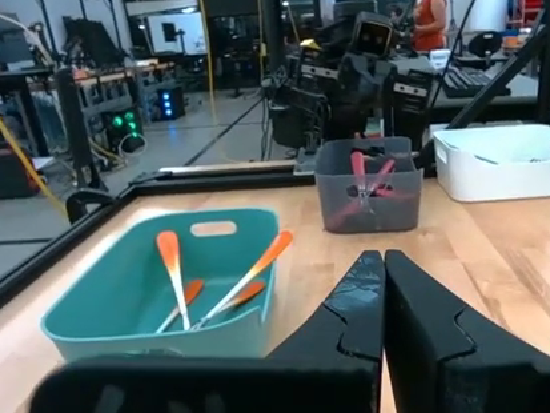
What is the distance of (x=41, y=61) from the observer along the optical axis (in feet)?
12.17

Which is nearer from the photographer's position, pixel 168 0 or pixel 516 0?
pixel 516 0

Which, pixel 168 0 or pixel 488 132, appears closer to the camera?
pixel 488 132

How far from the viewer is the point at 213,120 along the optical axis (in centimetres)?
448.5

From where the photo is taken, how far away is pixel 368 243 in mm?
529

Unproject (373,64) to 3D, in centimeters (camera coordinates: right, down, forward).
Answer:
(12.9, -18.6, 55.0)

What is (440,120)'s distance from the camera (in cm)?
94.5

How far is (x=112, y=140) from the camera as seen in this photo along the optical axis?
12.995 ft

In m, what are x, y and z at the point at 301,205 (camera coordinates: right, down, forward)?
(0.044, -0.001, 0.681)

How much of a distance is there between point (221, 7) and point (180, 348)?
429.5 cm

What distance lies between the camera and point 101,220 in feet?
2.28

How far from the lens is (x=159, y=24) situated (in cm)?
448.3

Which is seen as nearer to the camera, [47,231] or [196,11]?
[47,231]

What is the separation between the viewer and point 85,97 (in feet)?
12.41

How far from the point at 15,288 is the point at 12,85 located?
375.1cm

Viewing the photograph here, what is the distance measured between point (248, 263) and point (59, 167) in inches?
157.24

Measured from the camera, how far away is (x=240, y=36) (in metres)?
4.23

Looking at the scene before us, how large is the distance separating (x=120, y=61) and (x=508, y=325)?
444.4 centimetres

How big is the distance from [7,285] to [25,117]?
3.77 m

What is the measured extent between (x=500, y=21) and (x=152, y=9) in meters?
3.27

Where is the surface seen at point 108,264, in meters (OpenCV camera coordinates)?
(-0.146, 0.052, 0.411)

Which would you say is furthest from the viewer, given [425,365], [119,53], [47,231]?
[119,53]

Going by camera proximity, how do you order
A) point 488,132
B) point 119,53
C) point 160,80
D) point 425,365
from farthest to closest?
1. point 160,80
2. point 119,53
3. point 488,132
4. point 425,365
